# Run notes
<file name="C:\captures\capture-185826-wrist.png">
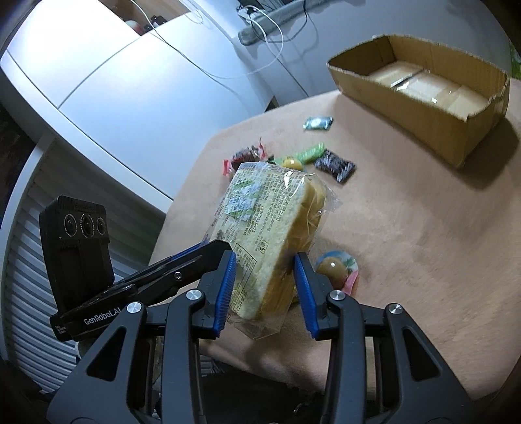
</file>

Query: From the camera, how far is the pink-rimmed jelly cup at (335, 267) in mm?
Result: 154
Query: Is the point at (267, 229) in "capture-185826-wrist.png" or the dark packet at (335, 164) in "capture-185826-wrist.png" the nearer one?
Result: point at (267, 229) in "capture-185826-wrist.png"
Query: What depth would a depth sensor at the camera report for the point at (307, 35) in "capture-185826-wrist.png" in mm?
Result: 494
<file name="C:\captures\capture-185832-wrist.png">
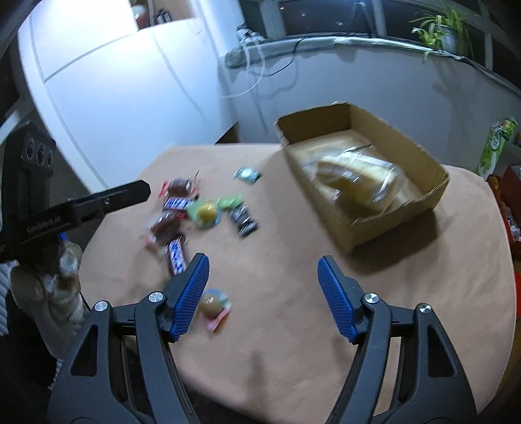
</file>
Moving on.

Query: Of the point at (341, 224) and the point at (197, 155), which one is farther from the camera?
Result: point at (197, 155)
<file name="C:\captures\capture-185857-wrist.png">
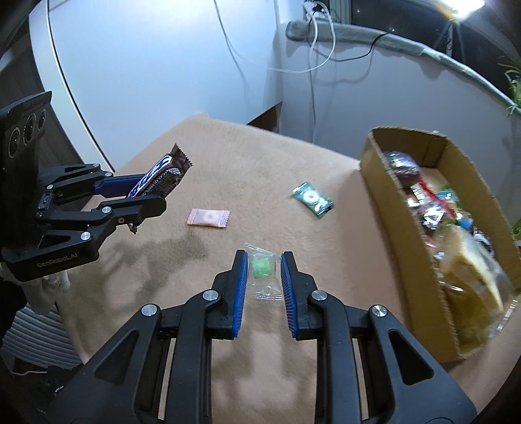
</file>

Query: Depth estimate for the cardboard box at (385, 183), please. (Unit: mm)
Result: 174
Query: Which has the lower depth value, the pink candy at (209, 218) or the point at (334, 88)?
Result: pink candy at (209, 218)
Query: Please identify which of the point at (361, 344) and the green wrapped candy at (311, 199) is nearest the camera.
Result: point at (361, 344)
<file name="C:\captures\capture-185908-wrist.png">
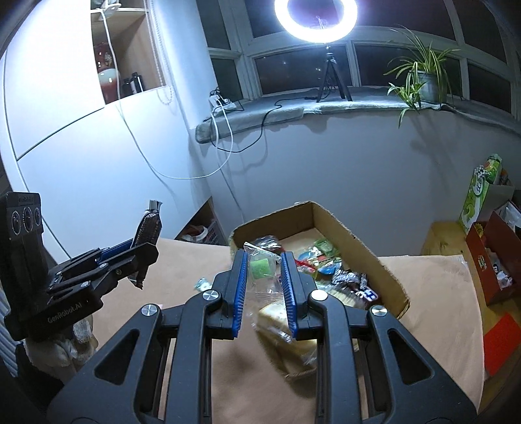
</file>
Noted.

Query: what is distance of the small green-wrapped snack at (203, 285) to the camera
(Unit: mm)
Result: 328
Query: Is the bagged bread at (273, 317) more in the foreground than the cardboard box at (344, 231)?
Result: Yes.
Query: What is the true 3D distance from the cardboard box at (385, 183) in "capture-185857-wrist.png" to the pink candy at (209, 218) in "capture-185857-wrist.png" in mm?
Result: 193
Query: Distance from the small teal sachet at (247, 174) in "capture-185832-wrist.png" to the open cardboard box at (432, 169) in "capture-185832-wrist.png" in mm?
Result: 294
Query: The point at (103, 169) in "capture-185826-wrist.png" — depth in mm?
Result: 322
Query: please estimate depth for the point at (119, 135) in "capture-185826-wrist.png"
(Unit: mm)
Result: 350
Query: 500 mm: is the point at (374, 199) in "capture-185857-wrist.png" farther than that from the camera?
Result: No.
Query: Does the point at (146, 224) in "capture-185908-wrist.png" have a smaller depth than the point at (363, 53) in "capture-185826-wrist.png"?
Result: Yes.
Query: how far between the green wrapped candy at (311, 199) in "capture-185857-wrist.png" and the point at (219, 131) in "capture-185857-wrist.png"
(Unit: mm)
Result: 220
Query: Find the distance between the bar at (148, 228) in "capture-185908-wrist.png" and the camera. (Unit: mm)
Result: 146
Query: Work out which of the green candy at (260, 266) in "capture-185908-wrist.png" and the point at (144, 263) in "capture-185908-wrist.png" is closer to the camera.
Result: green candy at (260, 266) in "capture-185908-wrist.png"
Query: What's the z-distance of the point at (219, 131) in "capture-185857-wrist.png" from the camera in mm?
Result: 340
